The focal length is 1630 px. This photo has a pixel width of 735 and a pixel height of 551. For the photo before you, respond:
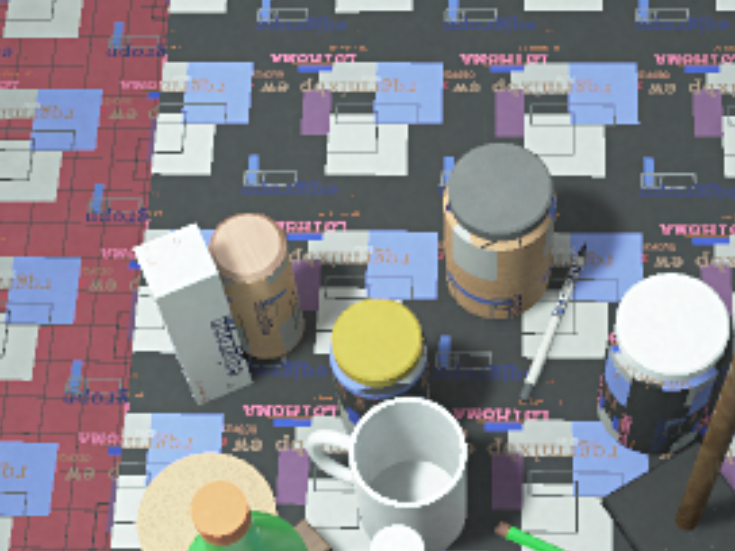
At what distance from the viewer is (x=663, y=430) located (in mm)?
1106

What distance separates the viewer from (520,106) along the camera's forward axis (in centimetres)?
129.1

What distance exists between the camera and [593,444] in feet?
3.80

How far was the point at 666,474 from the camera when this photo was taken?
1130mm

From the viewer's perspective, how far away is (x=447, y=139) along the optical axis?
1.28 metres

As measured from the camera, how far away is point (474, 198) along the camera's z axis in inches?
43.39

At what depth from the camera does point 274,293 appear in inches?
43.84
